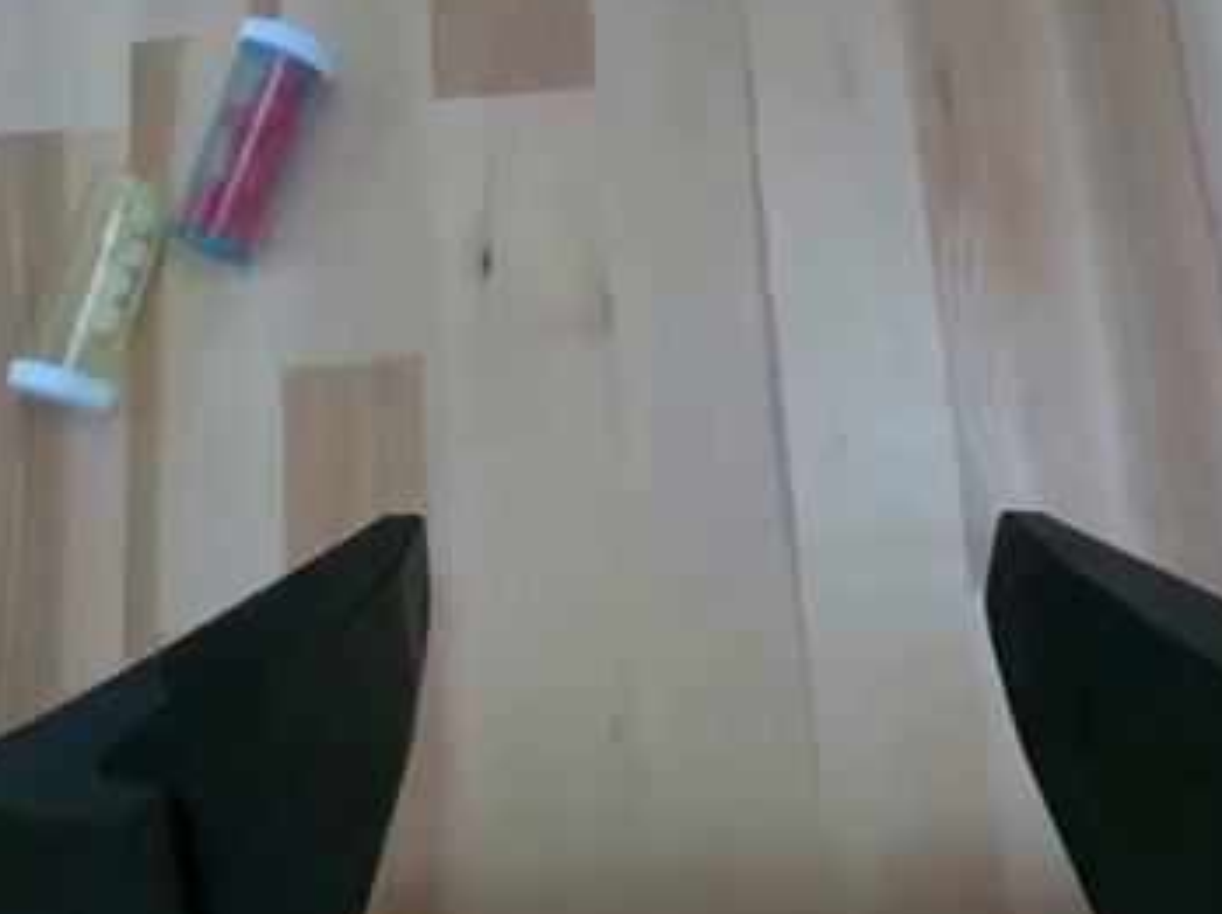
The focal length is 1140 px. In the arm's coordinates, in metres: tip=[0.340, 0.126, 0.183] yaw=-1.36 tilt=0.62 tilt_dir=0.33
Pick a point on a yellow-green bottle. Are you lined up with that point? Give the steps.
Yellow-green bottle: pixel (96, 292)
Spot straight below the gripper: (713, 632)
Error right in the picture ~ -0.162 m
Error up in the picture ~ 0.088 m
Picture right, in the arm's axes = (cos(yaw), sin(yaw)) = (cos(-1.36), sin(-1.36)) = (0.209, -0.978)
Picture up, in the arm's axes = (-sin(yaw), cos(yaw)) = (0.978, 0.209)
Move = error right * picture right + error up * picture up = -0.162 * (0.209, -0.978) + 0.088 * (0.978, 0.209) = (0.052, 0.177) m
Target = tip + move = (0.340, 0.126) + (0.052, 0.177) = (0.392, 0.303) m
Distance to move = sqrt(0.052**2 + 0.177**2) = 0.184 m
Lined up (within 0.02 m)? 0.184 >= 0.02, so no
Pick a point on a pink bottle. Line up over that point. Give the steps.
Pink bottle: pixel (250, 134)
Spot straight below the gripper: (713, 632)
Error right in the picture ~ -0.121 m
Error up in the picture ~ 0.129 m
Picture right, in the arm's axes = (cos(yaw), sin(yaw)) = (cos(-1.36), sin(-1.36)) = (0.209, -0.978)
Picture up, in the arm's axes = (-sin(yaw), cos(yaw)) = (0.978, 0.209)
Move = error right * picture right + error up * picture up = -0.121 * (0.209, -0.978) + 0.129 * (0.978, 0.209) = (0.101, 0.145) m
Target = tip + move = (0.340, 0.126) + (0.101, 0.145) = (0.441, 0.271) m
Distance to move = sqrt(0.101**2 + 0.145**2) = 0.177 m
Lined up before moving (within 0.02 m)? 0.177 >= 0.02, so no
